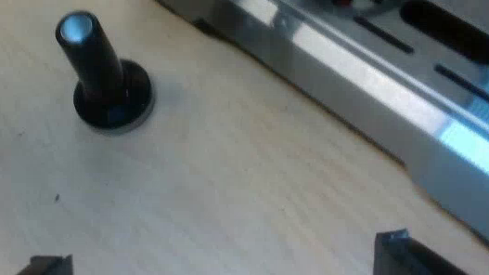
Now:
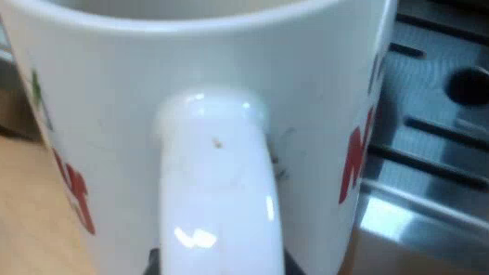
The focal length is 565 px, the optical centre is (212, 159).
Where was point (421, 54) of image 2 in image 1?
out of view
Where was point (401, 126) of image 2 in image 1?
out of view
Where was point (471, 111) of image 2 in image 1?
out of view
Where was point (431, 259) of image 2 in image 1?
out of view
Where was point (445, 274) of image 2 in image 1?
out of view
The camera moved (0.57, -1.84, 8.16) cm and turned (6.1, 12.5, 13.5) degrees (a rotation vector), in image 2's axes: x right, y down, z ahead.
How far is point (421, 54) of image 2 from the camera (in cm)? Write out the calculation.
Same point in image 1: out of view, so can't triangulate
Depth ≈ 21.9 cm
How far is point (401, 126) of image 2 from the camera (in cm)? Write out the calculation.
Same point in image 1: out of view, so can't triangulate
Depth ≈ 20.3 cm
